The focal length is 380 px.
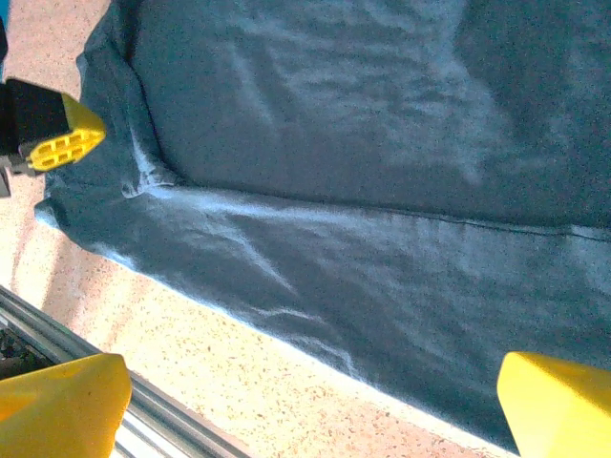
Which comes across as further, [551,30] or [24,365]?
[24,365]

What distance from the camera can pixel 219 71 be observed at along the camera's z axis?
1.086ft

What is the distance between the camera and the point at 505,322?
0.697 ft

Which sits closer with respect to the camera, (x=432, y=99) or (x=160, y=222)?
(x=432, y=99)

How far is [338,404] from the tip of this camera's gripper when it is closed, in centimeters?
19.6

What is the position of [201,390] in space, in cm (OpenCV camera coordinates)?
(-9.5, 14.3, 33.6)

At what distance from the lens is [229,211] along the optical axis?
0.320 metres

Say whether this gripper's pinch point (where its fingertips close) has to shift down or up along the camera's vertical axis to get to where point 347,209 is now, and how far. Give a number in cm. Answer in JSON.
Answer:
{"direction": "up", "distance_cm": 5.1}

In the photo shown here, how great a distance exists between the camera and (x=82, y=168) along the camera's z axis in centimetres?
44.0

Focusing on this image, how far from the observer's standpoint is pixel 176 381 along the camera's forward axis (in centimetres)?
35.4

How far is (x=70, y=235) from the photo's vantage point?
1.478 feet

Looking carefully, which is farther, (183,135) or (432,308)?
(183,135)

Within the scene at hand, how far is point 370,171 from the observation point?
25.6cm

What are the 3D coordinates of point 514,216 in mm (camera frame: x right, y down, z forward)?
(118, -10, 211)

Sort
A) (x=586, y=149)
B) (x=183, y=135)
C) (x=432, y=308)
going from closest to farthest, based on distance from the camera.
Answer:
(x=586, y=149), (x=432, y=308), (x=183, y=135)

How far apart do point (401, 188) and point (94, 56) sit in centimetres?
37.7

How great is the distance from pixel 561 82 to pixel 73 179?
48.9 cm

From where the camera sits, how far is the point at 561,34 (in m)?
0.200

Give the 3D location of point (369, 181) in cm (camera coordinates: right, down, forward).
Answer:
(4.3, -3.5, 25.6)

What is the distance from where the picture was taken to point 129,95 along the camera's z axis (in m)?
0.385

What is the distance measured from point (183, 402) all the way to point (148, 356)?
6.3cm

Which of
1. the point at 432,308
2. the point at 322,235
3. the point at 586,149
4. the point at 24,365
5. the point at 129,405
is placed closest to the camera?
the point at 586,149

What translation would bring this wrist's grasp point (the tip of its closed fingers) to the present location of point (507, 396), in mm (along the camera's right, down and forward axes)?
(47, 5, -3)

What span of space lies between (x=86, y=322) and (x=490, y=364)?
428 mm

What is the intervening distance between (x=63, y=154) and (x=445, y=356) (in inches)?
12.80

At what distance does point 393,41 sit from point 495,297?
0.176 m

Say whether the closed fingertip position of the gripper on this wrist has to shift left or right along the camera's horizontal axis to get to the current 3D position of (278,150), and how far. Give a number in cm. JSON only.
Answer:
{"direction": "left", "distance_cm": 2.4}
